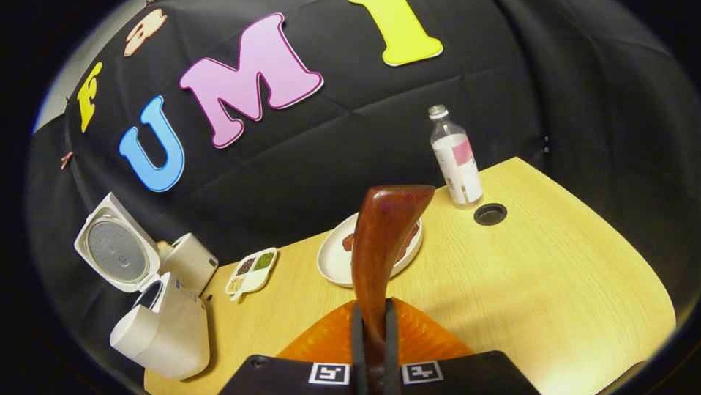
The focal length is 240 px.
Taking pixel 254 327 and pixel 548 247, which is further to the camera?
pixel 254 327

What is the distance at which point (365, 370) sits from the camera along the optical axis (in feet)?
0.218

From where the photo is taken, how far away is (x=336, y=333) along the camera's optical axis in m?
0.097

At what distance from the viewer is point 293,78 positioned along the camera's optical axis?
500 mm

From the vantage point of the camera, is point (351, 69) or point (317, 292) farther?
point (351, 69)

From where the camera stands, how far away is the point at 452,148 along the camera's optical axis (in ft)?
1.084

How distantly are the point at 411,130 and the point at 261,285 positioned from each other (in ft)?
1.808

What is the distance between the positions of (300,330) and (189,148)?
0.635 m

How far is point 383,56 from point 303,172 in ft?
1.309

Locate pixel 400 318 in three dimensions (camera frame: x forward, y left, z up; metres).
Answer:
(0.110, -0.026, -0.074)

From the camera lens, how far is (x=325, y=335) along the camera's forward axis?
9.5 cm

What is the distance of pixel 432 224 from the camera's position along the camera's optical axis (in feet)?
1.292

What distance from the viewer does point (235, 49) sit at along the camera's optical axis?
0.448 metres

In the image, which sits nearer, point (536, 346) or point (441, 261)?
point (536, 346)

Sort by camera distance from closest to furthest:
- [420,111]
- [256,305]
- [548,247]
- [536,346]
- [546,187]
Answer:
[536,346], [548,247], [546,187], [256,305], [420,111]

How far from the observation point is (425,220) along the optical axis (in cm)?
41.3

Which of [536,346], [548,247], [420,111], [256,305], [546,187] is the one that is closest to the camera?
[536,346]

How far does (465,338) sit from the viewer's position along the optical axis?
18.6 cm

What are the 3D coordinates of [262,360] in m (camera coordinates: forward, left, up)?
(0.063, 0.036, -0.069)

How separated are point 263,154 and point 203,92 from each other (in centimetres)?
29.2

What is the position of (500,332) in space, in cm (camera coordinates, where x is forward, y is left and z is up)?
(17.0, -15.3, -16.3)

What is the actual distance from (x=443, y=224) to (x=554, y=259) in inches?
8.03

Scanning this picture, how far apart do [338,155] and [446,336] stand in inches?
21.69
